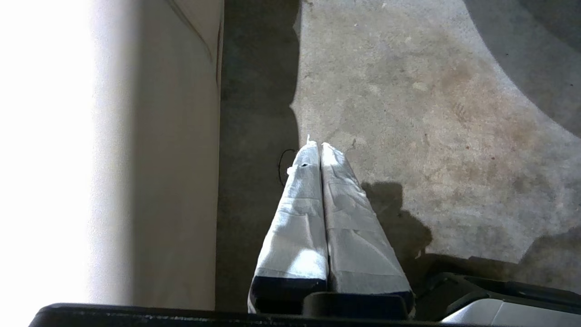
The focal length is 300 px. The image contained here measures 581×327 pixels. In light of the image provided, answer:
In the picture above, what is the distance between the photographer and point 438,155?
23.25 inches

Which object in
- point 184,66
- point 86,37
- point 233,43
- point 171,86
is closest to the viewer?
point 86,37

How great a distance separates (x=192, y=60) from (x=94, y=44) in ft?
0.39

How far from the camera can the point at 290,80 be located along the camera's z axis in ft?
1.92

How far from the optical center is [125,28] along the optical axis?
17.7 centimetres

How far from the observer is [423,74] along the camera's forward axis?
58.8 centimetres

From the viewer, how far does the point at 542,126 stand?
591 mm

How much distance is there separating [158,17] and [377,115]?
466mm

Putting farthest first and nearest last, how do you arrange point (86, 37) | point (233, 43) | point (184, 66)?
point (233, 43), point (184, 66), point (86, 37)

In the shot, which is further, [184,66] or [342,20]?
[342,20]

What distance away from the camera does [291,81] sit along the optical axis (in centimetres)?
58.5

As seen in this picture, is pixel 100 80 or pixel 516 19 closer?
pixel 100 80

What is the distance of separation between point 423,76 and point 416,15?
12.2 cm

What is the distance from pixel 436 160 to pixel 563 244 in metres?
0.31

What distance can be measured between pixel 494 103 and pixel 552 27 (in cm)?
19.2

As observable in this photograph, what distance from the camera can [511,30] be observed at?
0.59 meters

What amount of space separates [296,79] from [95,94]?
18.02 inches

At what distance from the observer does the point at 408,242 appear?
1.946 feet

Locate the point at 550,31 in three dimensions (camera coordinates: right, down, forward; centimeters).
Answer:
(52.3, -27.9, 58.8)

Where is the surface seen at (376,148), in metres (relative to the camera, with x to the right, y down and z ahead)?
(0.172, -0.041, 0.589)

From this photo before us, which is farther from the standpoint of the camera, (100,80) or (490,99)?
(490,99)

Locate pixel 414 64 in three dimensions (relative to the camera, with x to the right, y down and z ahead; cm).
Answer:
(24.8, -21.0, 58.7)

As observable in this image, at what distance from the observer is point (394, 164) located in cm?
59.0
